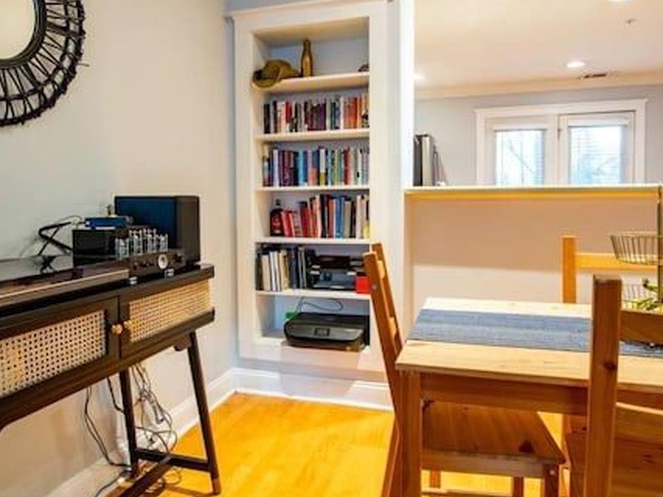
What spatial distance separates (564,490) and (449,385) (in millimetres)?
1000

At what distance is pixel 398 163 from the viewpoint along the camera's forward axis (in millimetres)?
2420

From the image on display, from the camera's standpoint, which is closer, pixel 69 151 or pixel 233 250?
pixel 69 151

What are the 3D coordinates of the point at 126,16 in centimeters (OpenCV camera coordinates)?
(-78, -88, 185)

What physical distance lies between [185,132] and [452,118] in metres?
4.25

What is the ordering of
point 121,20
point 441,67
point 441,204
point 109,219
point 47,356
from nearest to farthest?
point 47,356 < point 109,219 < point 121,20 < point 441,204 < point 441,67

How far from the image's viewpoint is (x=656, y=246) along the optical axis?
4.56 feet

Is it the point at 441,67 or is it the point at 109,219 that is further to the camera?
the point at 441,67

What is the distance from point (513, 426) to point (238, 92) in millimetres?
1998

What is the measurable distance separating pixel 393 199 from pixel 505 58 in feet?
9.44

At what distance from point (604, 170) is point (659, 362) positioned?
5.12 m

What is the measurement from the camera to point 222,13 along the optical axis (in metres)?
2.53

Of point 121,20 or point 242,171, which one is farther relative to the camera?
point 242,171

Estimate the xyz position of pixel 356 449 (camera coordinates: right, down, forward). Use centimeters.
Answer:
(10, 83, 214)

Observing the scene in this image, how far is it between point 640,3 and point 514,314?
287 centimetres

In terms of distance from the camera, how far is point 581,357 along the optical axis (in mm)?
1173

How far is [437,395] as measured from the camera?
3.91ft

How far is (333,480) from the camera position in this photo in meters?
1.91

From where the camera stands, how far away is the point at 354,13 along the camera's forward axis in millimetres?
2373

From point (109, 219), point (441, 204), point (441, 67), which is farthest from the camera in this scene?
point (441, 67)

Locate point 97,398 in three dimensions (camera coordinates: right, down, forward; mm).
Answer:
(-833, 529, 1794)

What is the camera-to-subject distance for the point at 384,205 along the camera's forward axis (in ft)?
8.01

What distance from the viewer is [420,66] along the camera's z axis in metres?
4.74
